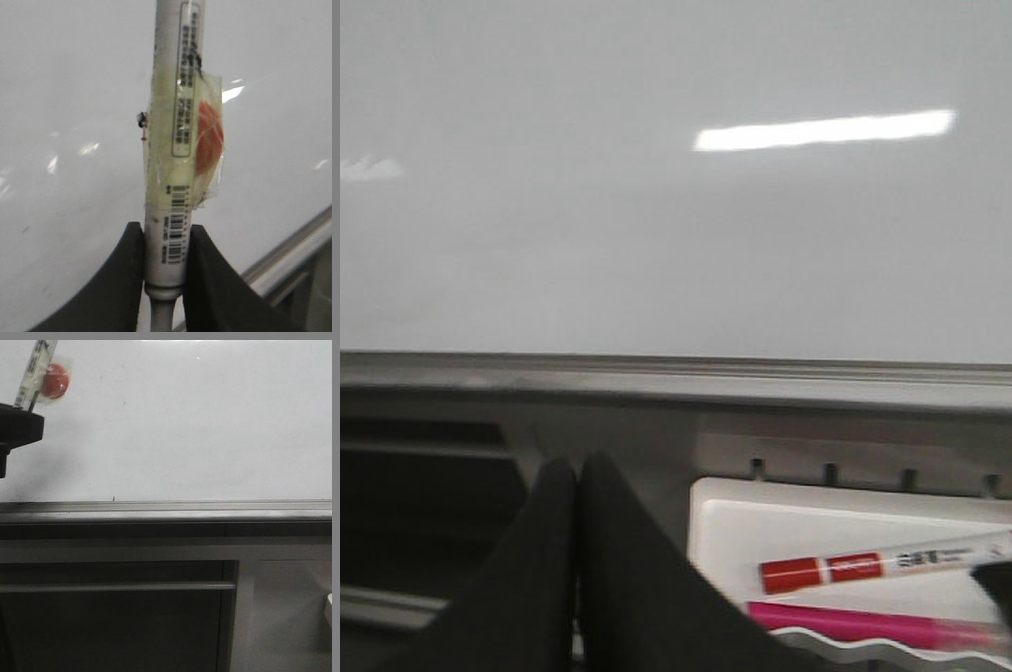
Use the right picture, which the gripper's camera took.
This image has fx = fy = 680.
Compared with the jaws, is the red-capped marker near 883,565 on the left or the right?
Should be right.
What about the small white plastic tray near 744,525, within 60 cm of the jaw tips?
Yes
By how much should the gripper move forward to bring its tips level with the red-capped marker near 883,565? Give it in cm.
Approximately 20.5 cm.
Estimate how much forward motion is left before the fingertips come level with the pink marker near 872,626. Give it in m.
The pink marker near 872,626 is 0.179 m ahead.
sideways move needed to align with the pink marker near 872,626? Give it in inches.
Around 6.0 in to the right.
